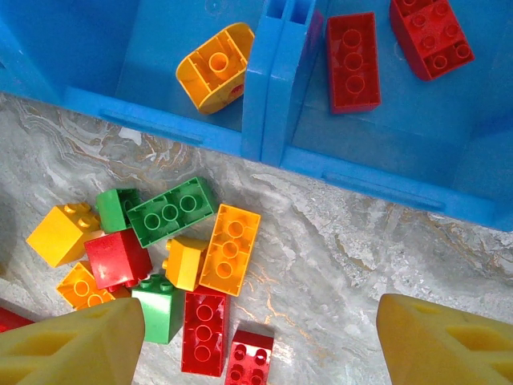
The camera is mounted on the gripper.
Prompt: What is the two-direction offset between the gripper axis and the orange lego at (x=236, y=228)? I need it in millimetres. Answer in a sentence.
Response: The alignment correction needed for the orange lego at (x=236, y=228) in the gripper frame is 17mm to the left and 53mm down.

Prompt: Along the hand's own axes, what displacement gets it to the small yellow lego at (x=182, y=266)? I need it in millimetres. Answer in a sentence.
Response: Shift 55mm to the left, 74mm down and 114mm forward.

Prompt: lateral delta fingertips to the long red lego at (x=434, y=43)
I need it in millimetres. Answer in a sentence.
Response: I'd say 120mm to the right.

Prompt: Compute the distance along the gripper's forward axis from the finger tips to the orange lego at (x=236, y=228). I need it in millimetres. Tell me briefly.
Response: 133mm in the pointing direction.

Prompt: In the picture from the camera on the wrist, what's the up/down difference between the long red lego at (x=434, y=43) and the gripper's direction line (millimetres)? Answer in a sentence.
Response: Jog 74mm up.

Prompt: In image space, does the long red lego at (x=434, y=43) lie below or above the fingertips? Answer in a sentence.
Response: The long red lego at (x=434, y=43) appears above the fingertips in the camera image.

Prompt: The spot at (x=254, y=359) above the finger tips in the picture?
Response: No.

